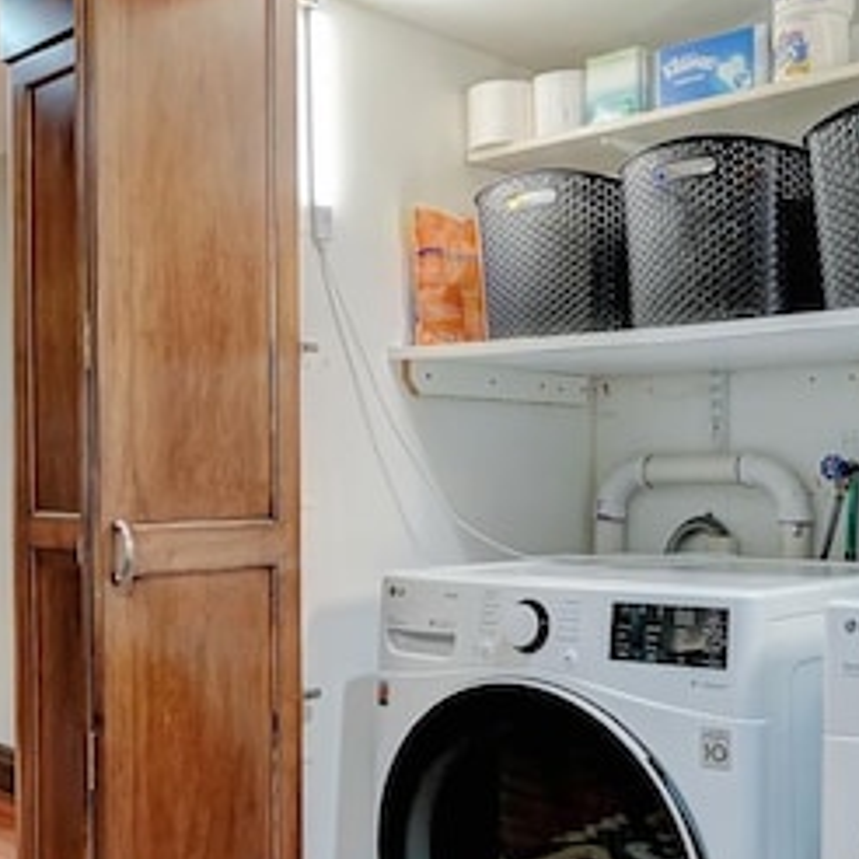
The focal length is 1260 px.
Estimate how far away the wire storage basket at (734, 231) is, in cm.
193.7
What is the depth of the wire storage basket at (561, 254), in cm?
215.6
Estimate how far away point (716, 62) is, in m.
2.141
